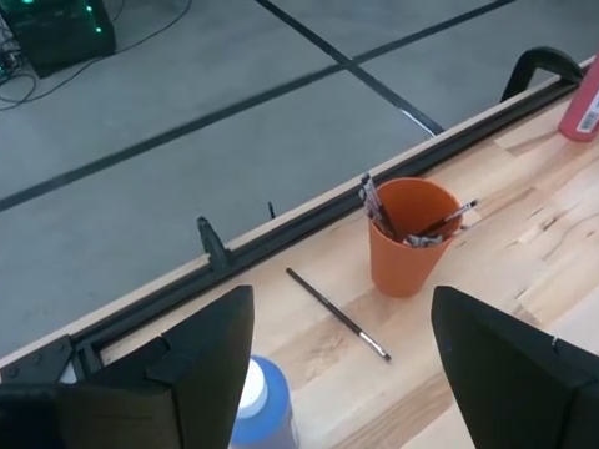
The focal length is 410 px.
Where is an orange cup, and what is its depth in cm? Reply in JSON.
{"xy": [418, 203], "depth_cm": 38.5}
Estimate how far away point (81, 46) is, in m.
2.305
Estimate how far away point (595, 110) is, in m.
0.520
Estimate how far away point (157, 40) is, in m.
2.520
